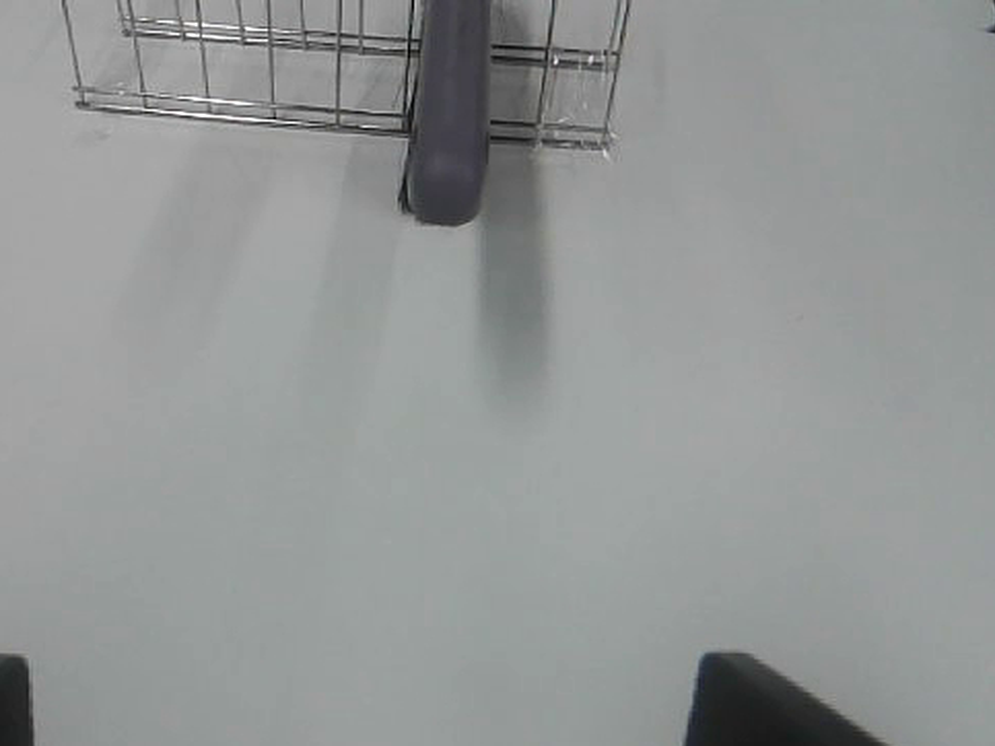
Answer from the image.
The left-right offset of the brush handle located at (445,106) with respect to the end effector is 3.7 cm right.
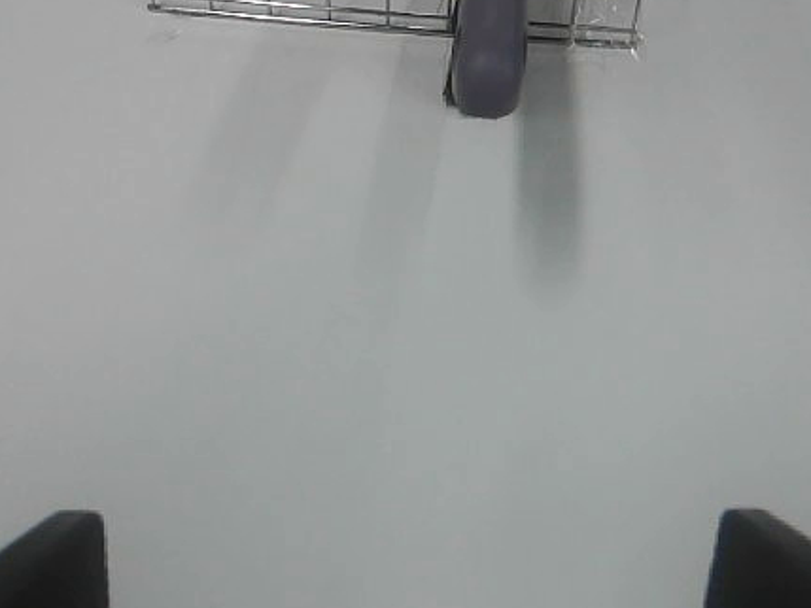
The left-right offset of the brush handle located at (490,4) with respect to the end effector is 3.9 cm right.
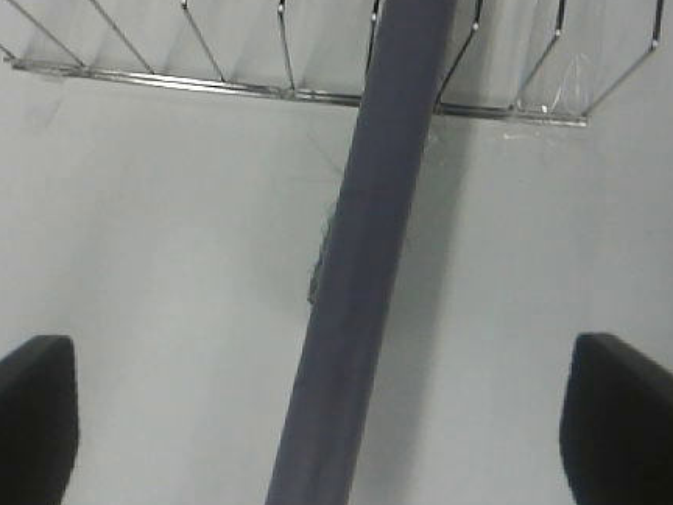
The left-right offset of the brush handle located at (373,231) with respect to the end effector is 2.3 cm right.
